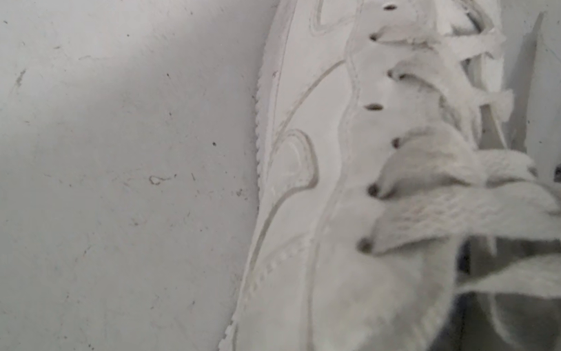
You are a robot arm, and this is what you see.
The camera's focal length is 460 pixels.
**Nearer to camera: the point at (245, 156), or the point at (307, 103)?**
In this photo, of the point at (245, 156) and the point at (307, 103), the one closer to the camera is the point at (307, 103).

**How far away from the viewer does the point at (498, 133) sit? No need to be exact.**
The range from the camera to the point at (498, 133) is 12 cm.

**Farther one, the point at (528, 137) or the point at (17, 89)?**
In terms of distance to the camera, between the point at (528, 137) and the point at (17, 89) the larger belongs to the point at (528, 137).

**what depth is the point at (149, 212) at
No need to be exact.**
Seen from the camera, the point at (149, 212) lies at a depth of 17 cm.

